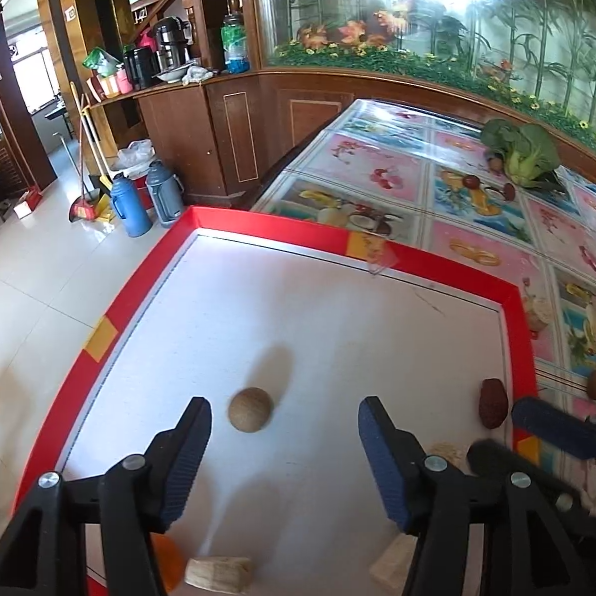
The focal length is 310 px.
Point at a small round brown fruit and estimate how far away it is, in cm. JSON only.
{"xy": [251, 406], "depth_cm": 14.5}
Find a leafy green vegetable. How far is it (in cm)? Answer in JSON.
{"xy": [521, 151], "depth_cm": 27.8}
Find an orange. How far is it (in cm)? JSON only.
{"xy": [171, 561], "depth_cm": 10.2}
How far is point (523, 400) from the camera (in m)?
0.121
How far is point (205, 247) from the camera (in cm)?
23.0
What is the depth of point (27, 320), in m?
1.241
